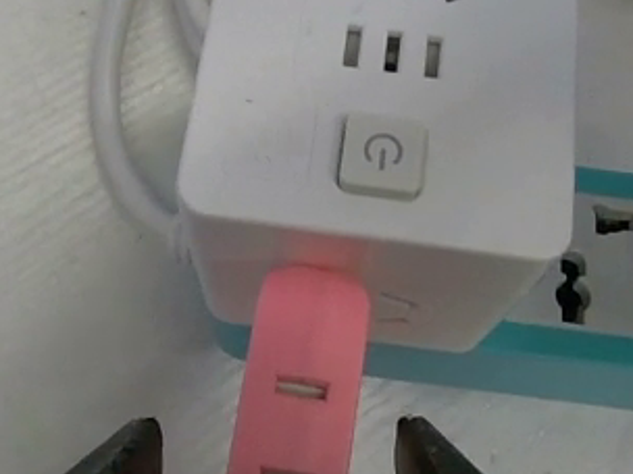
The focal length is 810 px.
**Question:** Tell me if the surface at <380, 15> is nearer to the camera than 0.075 metres. (Y/N)
**Answer:** N

**Question:** How far apart, point to point, are the surface at <1, 423> and the surface at <386, 129>? [m]
**Answer:** 0.137

**Question:** Between the surface at <365, 248> and the surface at <244, 57>, what's the distance? [m]
**Answer:** 0.033

**Question:** How far does the camera sit from the surface at <1, 423>? [m]
**Answer:** 0.201

